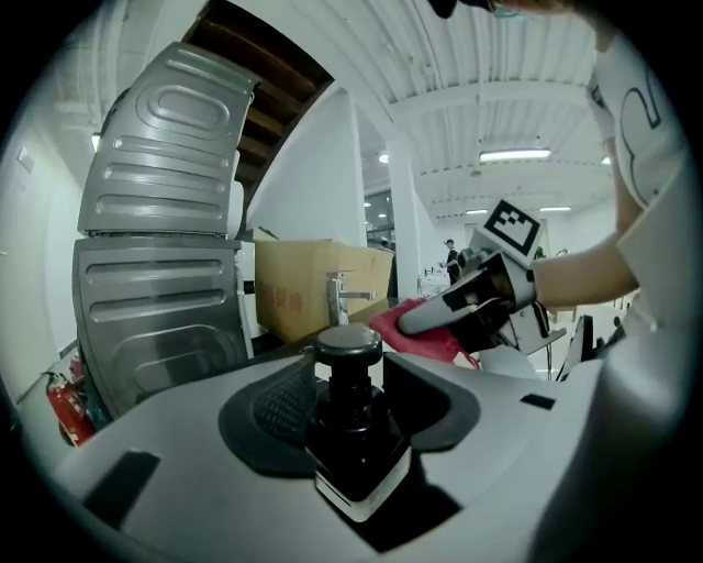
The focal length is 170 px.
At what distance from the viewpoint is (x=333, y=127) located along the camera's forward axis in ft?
3.884

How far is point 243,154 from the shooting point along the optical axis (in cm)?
127.6

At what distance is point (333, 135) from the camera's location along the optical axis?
3.909 ft

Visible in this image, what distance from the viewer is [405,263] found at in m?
1.766

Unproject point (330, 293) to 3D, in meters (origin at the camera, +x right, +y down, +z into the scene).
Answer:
(-0.054, 0.051, 0.482)

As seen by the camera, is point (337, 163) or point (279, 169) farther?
point (279, 169)

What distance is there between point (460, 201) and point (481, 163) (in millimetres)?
1712

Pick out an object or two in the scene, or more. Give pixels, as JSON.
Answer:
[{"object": "soap dispenser", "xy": [348, 424]}]

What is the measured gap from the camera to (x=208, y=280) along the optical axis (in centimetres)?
41.9

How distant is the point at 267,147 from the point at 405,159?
1572mm

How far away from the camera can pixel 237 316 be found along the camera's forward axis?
0.498 m

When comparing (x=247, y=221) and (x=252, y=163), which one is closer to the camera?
(x=252, y=163)

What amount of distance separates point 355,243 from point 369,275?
48.5 cm

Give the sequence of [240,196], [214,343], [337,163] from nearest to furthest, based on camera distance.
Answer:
[214,343], [240,196], [337,163]

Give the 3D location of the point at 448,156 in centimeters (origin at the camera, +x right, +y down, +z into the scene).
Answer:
(174.7, -207.7, 225.7)

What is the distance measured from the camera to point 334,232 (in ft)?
4.047

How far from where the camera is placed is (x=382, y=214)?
4.024 m

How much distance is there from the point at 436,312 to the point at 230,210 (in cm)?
66.4
